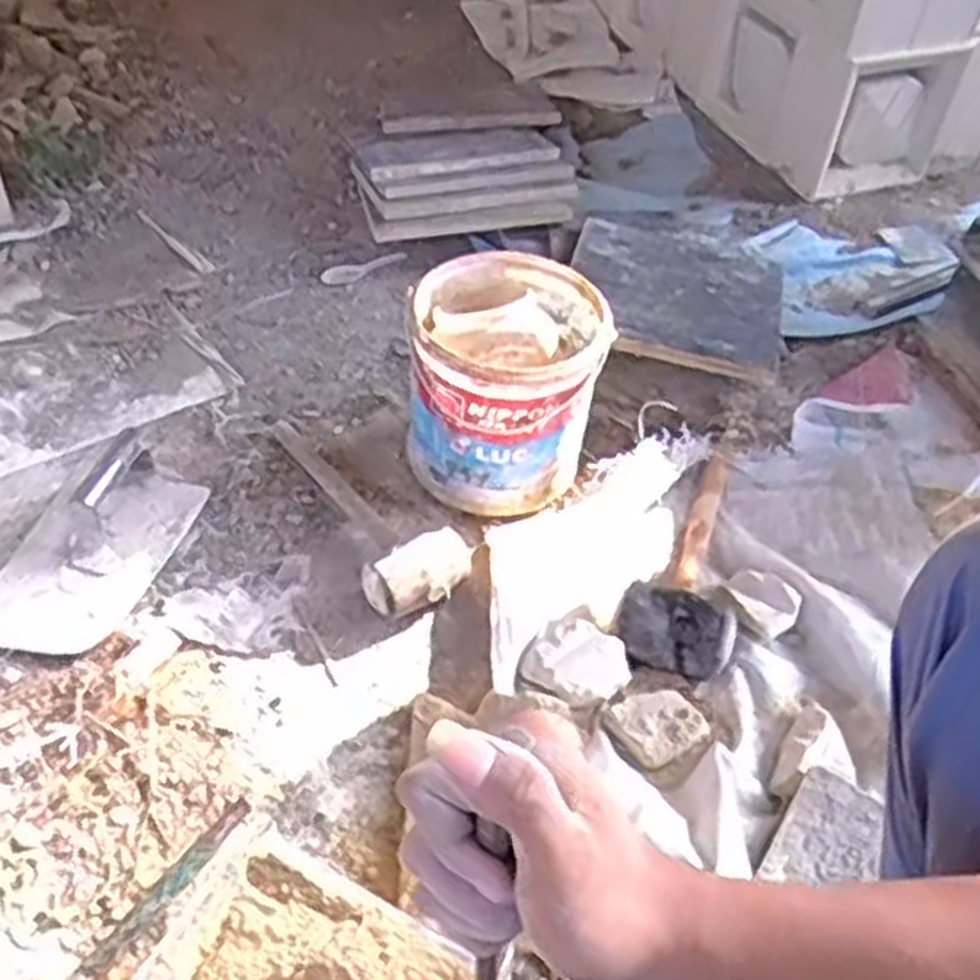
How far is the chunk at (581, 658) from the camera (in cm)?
86.4
